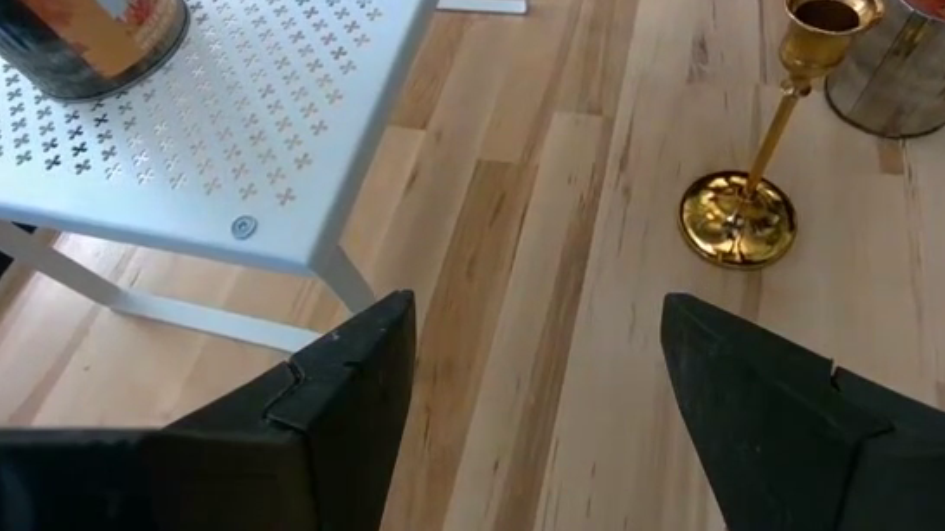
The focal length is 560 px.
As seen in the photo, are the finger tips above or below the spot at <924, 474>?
above
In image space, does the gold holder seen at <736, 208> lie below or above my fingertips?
above
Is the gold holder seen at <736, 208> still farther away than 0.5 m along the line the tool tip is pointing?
no
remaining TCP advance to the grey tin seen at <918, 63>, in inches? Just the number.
9.0
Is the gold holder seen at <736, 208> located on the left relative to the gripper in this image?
no
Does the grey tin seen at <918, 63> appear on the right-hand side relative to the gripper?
yes
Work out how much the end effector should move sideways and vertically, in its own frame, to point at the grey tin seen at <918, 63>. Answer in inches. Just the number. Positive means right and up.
[9.1, 1.5]
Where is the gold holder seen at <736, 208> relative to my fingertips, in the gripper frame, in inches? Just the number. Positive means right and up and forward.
[5.3, -1.8, 8.5]
